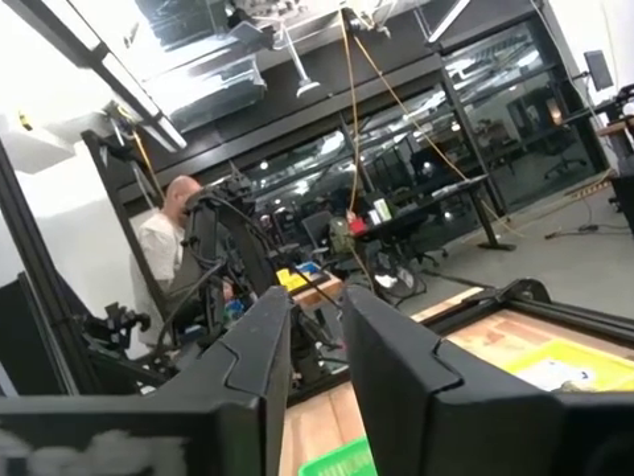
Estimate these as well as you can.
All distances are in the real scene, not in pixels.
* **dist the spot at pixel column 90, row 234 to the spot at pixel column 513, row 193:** 422 centimetres
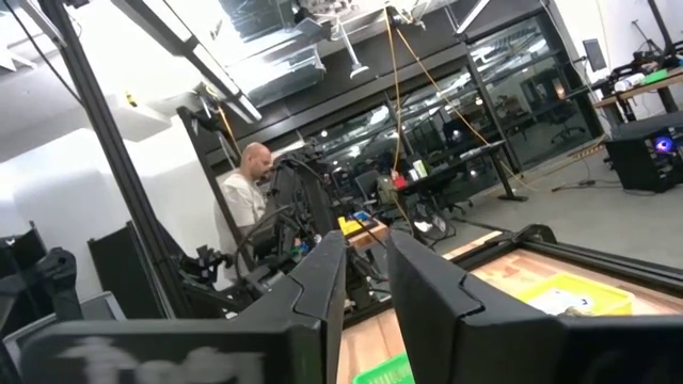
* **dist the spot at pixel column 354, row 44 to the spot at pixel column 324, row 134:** 124 centimetres
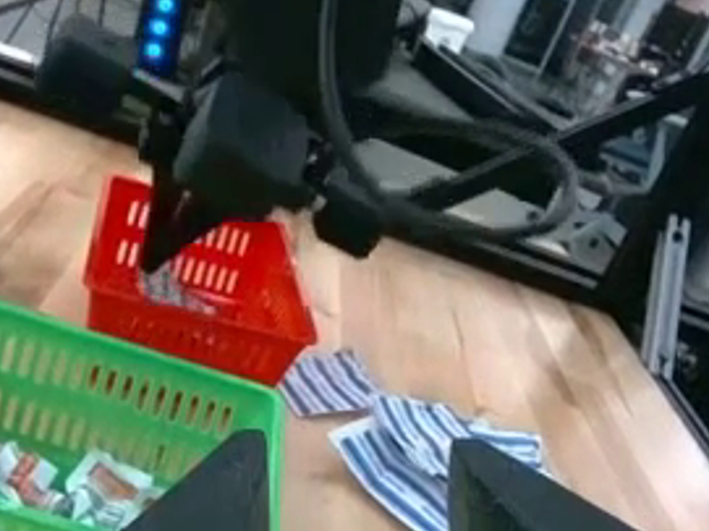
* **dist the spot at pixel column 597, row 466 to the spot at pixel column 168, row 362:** 32 centimetres
